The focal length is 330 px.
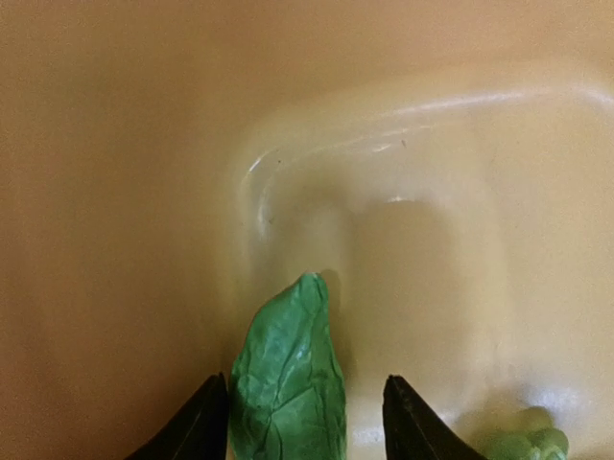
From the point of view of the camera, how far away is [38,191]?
2.09 inches

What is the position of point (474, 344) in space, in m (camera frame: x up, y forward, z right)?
(-0.043, 0.103, 0.062)

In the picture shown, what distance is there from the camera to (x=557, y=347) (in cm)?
9.3

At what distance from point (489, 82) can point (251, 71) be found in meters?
0.083

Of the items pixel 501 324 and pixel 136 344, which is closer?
pixel 136 344

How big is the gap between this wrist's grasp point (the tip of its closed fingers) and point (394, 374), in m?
0.038

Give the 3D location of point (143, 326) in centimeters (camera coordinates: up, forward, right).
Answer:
(-2.8, 8.0, -4.4)

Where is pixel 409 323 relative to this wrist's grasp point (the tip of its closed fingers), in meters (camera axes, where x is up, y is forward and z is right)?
(0.017, 0.016, 0.037)

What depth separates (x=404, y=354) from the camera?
0.361 ft

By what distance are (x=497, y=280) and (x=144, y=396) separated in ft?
0.389

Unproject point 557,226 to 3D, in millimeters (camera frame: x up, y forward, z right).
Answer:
(0, 94, 92)

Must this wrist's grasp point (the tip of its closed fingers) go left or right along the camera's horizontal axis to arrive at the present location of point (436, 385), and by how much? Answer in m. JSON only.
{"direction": "right", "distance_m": 0.049}

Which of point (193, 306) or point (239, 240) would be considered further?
point (239, 240)

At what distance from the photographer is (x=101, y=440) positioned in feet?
0.193

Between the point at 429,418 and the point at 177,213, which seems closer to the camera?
the point at 429,418

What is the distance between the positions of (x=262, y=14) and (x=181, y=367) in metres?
0.101

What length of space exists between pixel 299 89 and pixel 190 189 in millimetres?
47

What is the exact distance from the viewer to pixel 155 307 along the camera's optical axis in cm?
8.5

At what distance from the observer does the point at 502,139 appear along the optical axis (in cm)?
10.0

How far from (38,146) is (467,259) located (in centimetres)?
12.8

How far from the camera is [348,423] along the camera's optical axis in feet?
0.378

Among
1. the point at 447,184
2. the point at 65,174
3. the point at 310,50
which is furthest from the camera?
the point at 447,184

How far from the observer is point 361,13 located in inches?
2.75

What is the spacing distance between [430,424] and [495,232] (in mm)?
69

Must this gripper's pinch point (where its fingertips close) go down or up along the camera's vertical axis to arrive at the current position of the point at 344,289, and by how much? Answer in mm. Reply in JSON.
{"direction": "up", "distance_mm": 29}

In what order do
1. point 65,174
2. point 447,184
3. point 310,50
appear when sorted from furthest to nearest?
point 447,184 > point 310,50 > point 65,174

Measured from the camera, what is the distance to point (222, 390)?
8.7 cm
